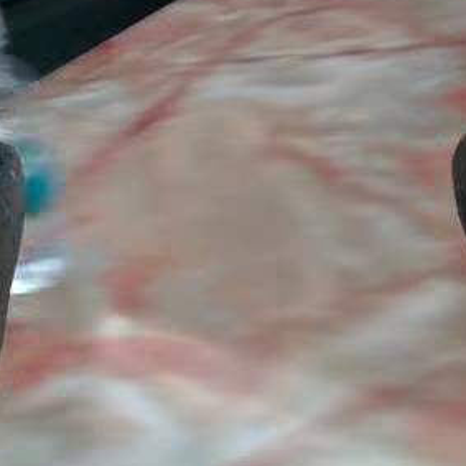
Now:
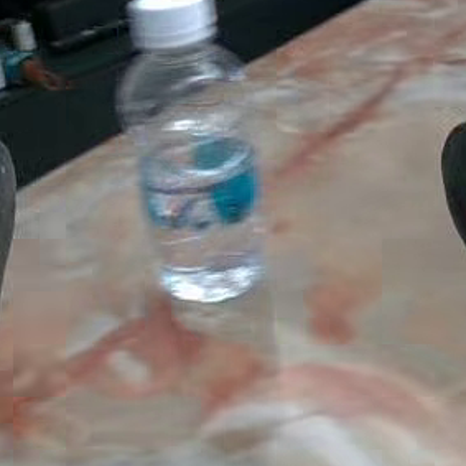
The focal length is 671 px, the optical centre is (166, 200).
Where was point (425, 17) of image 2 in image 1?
[218, 20]
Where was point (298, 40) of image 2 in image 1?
[106, 45]
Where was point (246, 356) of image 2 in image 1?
[53, 338]
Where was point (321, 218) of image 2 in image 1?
[122, 208]
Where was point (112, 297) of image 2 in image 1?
out of view
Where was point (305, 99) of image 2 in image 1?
[110, 101]
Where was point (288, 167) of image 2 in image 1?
[94, 164]
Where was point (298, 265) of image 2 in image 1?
[101, 253]
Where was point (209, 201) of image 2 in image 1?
hidden
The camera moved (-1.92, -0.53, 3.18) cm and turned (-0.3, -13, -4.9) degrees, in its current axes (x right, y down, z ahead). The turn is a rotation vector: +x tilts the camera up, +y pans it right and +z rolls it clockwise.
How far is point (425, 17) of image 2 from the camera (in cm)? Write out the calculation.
Same point in image 1: (218, 20)
Lens distortion: small
Corrected for the turn = (218, 20) rotated by (0.3, 13, 4.9) degrees = (393, 20)
Shift in x = 393 - 425 = -32 px
Pixels from centre = 393 - 166 = 227 px
Depth = (focal length × move right - pixels from centre × move ahead) / shift = (671 × (-1.92) - 227 × 3.18) / (-32) = (-1288.32 - 721.86) / (-32) = -2010.18 / (-32) = 62.8 cm
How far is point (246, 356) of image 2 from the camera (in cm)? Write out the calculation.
Same point in image 1: (53, 338)
Lens distortion: small
Corrected for the turn = (53, 338) rotated by (0.3, 13, 4.9) degrees = (195, 329)
Shift in x = 195 - 246 = -51 px
Pixels from centre = 195 - 166 = 29 px
Depth = (focal length × move right - pixels from centre × move ahead) / shift = (671 × (-1.92) - 29 × 3.18) / (-51) = (-1288.32 - 92.22) / (-51) = -1380.54 / (-51) = 27.1 cm
